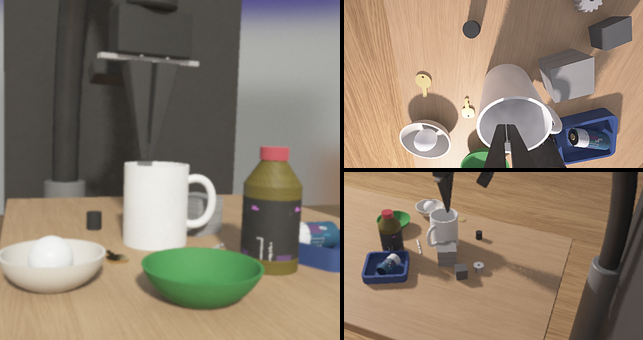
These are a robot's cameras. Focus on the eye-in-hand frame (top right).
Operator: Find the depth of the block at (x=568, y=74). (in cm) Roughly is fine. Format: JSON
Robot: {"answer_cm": 17}
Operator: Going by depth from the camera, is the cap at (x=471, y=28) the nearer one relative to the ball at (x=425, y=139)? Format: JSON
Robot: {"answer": true}
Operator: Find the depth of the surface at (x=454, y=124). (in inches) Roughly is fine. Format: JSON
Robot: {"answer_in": 11}
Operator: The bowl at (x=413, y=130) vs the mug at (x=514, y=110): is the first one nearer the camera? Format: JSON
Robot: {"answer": false}
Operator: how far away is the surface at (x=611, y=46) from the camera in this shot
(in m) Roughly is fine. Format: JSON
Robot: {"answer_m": 0.17}
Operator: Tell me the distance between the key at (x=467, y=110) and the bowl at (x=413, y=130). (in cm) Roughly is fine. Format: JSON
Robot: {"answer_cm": 12}
